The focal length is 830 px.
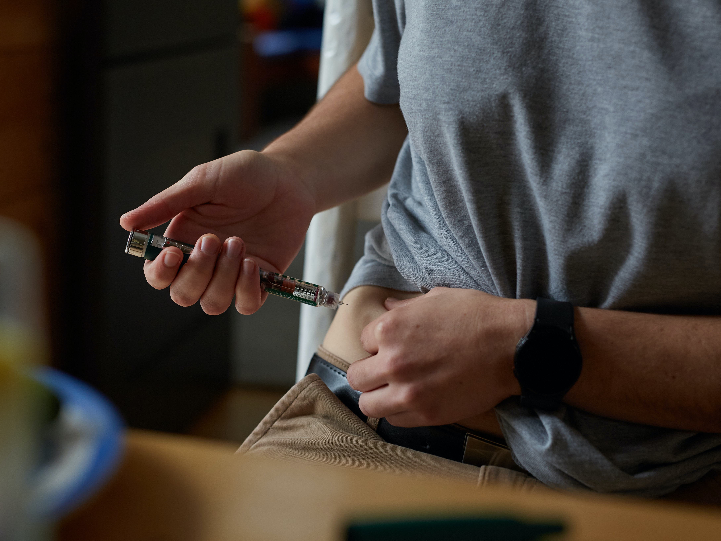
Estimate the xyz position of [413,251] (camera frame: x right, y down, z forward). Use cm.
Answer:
(5, -2, 79)

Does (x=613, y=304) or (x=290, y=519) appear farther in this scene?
(x=613, y=304)

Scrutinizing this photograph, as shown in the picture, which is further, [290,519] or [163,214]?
[163,214]

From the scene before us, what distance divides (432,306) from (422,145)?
0.50 ft

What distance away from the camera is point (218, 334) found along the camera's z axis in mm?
2265

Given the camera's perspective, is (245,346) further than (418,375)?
Yes

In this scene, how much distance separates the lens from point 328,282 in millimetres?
983

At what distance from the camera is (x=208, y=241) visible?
0.70 m

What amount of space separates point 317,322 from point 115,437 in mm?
643

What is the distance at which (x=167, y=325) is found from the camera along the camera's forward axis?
6.48 ft

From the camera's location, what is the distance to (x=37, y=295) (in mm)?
234

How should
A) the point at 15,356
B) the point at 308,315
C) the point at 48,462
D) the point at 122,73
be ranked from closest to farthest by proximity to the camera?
the point at 15,356 < the point at 48,462 < the point at 308,315 < the point at 122,73

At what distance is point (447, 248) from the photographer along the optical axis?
76 cm

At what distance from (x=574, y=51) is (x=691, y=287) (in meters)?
0.21

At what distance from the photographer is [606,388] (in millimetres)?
647

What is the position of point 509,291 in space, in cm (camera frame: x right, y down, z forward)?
(13, 2, 73)

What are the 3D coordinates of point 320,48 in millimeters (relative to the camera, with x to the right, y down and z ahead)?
(-291, -1593, 5932)

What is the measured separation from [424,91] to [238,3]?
159cm

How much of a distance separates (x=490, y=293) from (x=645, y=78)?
0.22m

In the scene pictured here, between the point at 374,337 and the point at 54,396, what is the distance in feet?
1.27

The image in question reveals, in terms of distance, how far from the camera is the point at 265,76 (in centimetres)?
524

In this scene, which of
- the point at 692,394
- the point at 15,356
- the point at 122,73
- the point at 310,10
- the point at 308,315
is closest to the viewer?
the point at 15,356

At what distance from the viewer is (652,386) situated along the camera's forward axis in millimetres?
637
